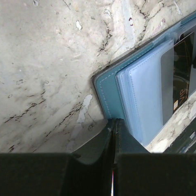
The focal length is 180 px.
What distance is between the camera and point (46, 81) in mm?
104

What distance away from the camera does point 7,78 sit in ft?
0.30

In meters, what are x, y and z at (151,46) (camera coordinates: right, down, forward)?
(0.042, -0.041, 0.136)

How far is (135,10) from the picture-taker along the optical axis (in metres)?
0.12

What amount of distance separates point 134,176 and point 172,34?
0.14 meters

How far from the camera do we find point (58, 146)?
0.13m

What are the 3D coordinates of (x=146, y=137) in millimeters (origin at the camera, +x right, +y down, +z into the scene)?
(49, 40, 173)

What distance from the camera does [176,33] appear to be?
144 mm

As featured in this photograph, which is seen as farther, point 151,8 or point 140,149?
point 151,8

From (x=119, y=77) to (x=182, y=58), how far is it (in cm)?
8.0

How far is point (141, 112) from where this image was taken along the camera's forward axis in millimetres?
150

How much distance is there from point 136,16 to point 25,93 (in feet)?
0.29

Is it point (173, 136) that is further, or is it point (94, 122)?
point (173, 136)

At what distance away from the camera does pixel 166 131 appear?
9.23 inches

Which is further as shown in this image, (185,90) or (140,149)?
(185,90)

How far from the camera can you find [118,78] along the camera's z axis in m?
0.12

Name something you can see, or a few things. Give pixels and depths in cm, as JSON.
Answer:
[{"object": "black card", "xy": [183, 69], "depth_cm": 16.7}]

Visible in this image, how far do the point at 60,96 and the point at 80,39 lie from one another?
0.04m
